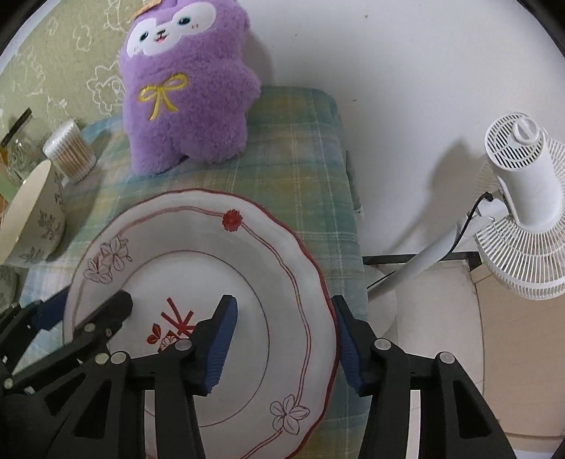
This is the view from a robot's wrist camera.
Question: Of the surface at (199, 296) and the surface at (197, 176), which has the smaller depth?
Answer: The surface at (199, 296)

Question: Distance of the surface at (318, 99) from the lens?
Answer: 241 millimetres

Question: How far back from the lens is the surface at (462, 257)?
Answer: 839 millimetres

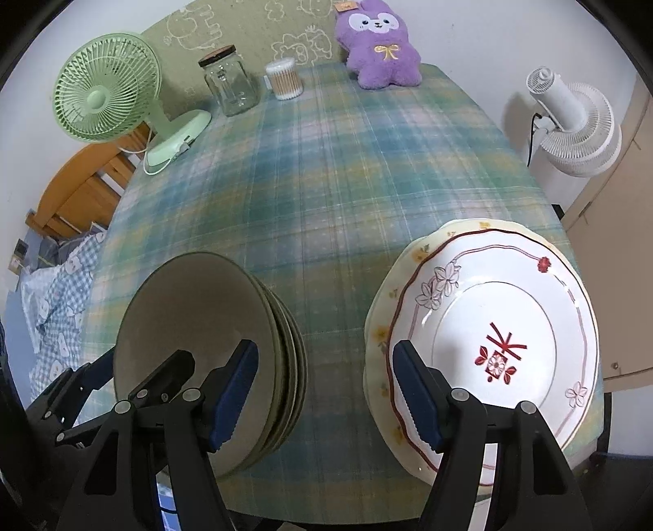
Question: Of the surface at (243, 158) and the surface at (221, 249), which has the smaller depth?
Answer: The surface at (221, 249)

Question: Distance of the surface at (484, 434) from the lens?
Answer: 53 millimetres

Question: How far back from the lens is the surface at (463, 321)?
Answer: 158 millimetres

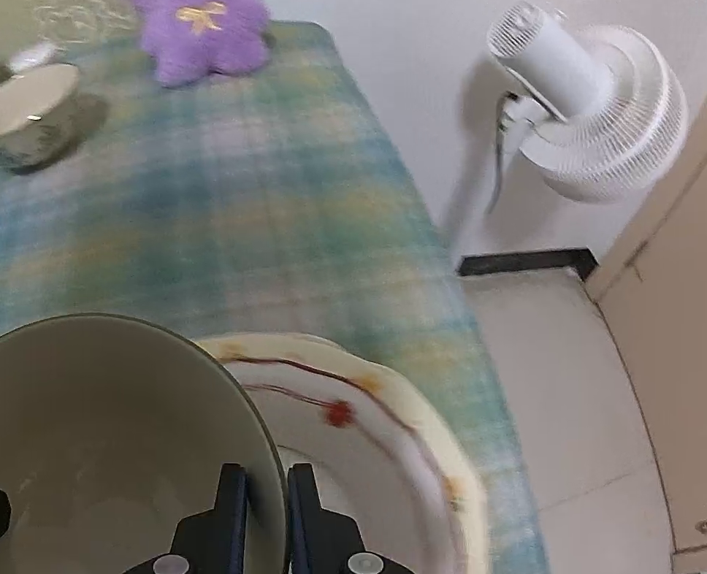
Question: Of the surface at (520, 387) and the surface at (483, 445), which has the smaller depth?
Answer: The surface at (483, 445)

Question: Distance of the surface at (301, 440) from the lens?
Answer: 192 millimetres

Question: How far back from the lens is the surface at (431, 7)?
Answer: 566 millimetres

